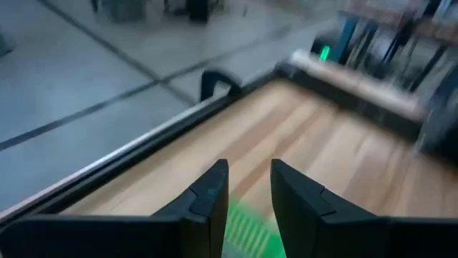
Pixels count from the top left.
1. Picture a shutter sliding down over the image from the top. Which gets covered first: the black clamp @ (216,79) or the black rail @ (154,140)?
the black clamp
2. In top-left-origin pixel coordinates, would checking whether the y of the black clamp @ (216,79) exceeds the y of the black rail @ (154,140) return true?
no
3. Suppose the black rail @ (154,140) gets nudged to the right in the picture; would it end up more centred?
yes
